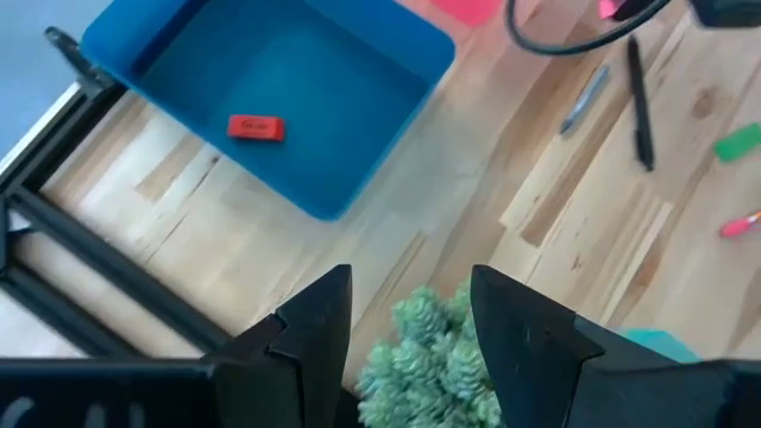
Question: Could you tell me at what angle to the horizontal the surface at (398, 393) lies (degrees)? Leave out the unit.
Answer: 34

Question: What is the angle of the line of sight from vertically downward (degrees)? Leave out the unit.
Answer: 9

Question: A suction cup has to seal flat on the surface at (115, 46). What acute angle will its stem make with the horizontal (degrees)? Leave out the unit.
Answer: 2

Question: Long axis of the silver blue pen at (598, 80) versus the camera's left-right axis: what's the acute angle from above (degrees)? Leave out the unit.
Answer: 54

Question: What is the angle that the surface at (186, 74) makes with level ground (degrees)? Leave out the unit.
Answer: 1

